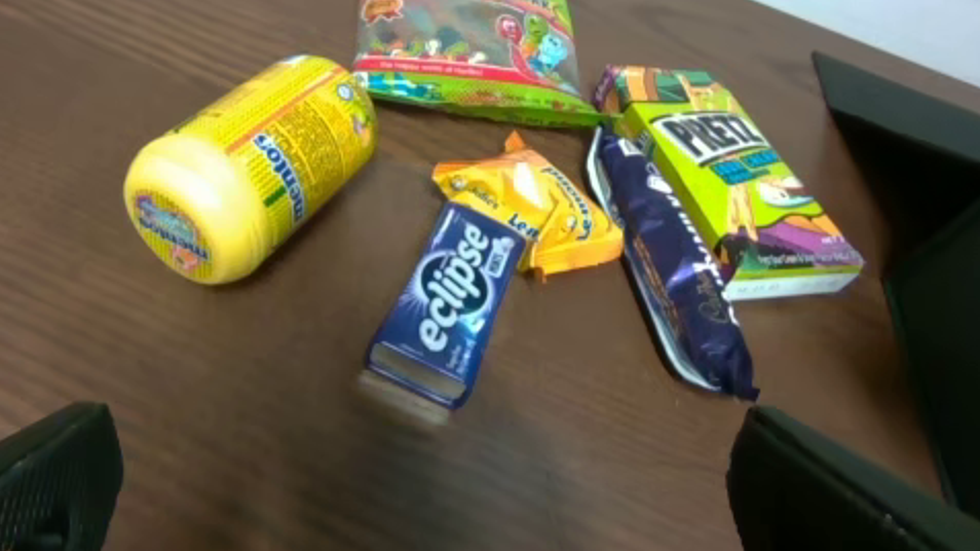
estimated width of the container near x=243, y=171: 52 mm.
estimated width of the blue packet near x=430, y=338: 34 mm.
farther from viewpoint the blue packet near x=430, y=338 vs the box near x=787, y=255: The box.
